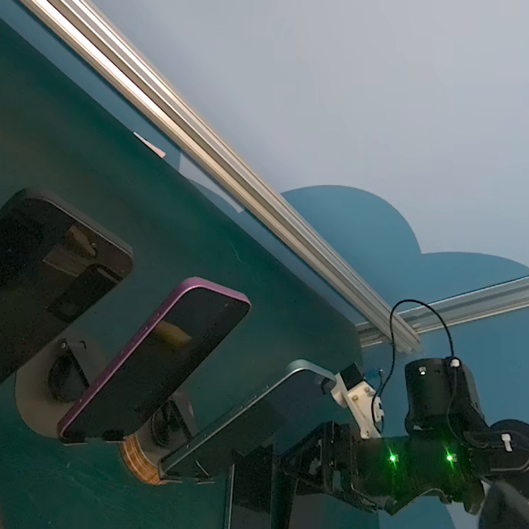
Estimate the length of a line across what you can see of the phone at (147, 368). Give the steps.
Actual size ≈ 14.8 cm
Opposite edges: (80, 441), (223, 287)
Apparent size = √((223 - 80)² + (441 - 287)²) = 210 px
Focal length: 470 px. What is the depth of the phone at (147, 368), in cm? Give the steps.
Depth = focal length × actual size / apparent size = 470 × 14.8 / 210 = 33.1 cm
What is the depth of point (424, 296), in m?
0.840
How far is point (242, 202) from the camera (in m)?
0.578
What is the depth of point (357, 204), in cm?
65.7
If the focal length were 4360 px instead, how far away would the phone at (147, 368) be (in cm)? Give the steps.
Depth = focal length × actual size / apparent size = 4360 × 14.8 / 210 = 307.3 cm
